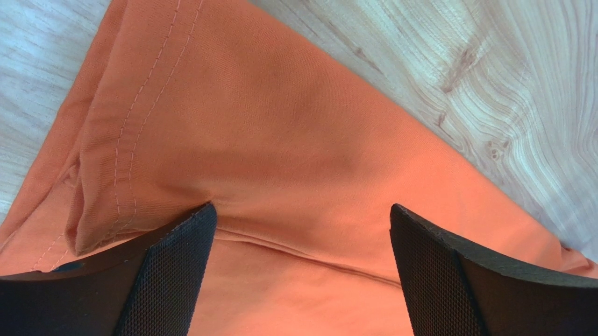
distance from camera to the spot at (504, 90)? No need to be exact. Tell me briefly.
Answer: About 19 cm from the camera.
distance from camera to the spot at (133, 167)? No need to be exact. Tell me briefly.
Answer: About 12 cm from the camera.
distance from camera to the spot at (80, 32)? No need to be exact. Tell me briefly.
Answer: About 10 cm from the camera.
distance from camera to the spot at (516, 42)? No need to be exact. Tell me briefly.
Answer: About 17 cm from the camera.
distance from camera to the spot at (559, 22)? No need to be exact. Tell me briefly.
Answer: About 18 cm from the camera.
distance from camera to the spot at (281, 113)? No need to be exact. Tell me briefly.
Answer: About 14 cm from the camera.
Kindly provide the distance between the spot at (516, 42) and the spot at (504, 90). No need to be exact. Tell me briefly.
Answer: 3 cm
